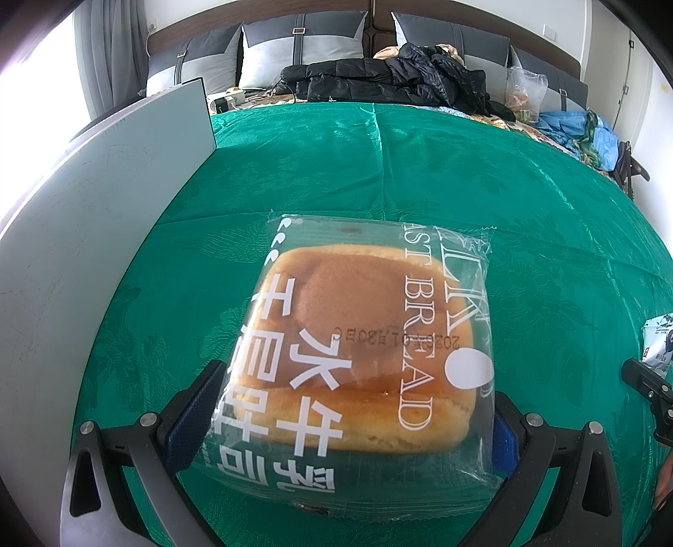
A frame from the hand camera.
Input: Camera-to-bread pack at (362, 358) range? [inches]
Output: ~3.0 in
Input: the depth at the green cloth at (421, 168)? [inches]
Output: ~8.8 in
Input: Which is closest to the camera between pixel (162, 358) and pixel (533, 200)?
Output: pixel (162, 358)
Input: What's the depth to pixel (427, 247)? [inches]
Output: ~4.0 in
Input: What's the depth to pixel (460, 115)? [inches]
Output: ~23.9 in
Input: Check which of pixel (497, 175) and pixel (397, 365) is farther from the camera.
Output: pixel (497, 175)
Input: What's the range from the camera to pixel (201, 459)? [inches]
Output: ~2.5 in
